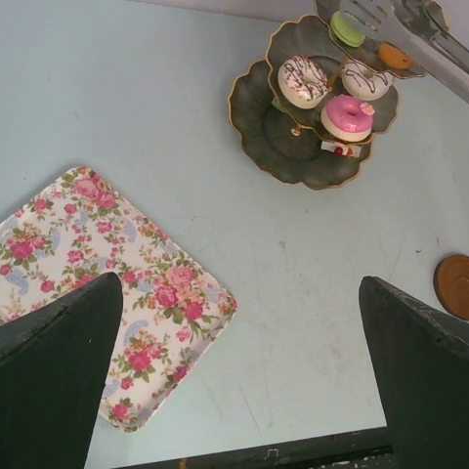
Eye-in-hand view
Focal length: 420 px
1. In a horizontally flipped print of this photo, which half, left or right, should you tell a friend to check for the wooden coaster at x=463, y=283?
Left.
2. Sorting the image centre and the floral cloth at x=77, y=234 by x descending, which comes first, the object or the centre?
The centre.
